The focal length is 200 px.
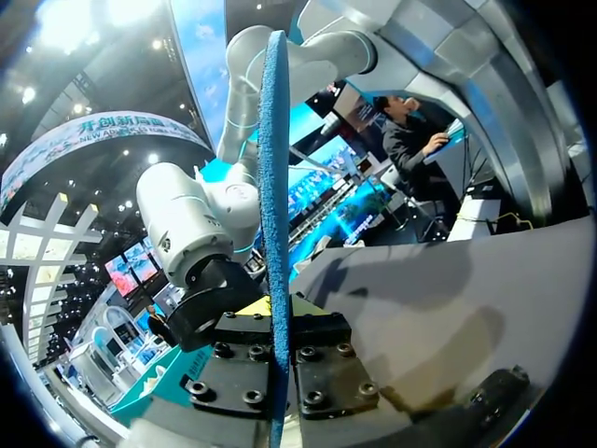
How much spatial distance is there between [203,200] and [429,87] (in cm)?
53.7

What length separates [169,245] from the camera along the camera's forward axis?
18.7cm

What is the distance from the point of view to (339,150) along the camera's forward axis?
94.05 inches

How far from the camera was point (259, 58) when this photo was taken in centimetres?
24.0

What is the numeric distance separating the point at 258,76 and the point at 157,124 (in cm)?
452.3

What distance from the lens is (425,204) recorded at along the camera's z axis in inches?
51.31

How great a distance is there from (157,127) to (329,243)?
4.203 metres

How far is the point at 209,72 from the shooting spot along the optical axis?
2985 mm

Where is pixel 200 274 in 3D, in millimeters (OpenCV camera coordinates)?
(-99, 56, 193)

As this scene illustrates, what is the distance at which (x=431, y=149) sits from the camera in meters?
0.806

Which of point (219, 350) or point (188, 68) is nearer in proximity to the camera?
point (219, 350)

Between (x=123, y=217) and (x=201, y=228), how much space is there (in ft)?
21.766

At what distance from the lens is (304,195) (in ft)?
7.977

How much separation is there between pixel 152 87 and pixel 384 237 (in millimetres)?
5151

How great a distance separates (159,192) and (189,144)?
545.7cm

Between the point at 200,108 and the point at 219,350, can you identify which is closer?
the point at 219,350

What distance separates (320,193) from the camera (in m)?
2.460

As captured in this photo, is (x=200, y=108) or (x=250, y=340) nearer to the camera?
(x=250, y=340)

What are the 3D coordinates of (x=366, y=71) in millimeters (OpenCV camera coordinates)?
(185, -378, 357)

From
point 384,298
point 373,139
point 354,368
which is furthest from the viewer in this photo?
point 373,139

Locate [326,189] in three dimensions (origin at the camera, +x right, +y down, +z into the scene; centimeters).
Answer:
(43.7, -43.9, 247.4)

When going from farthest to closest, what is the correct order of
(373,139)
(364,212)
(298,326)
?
(373,139) → (364,212) → (298,326)

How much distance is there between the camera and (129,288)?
453.5 centimetres
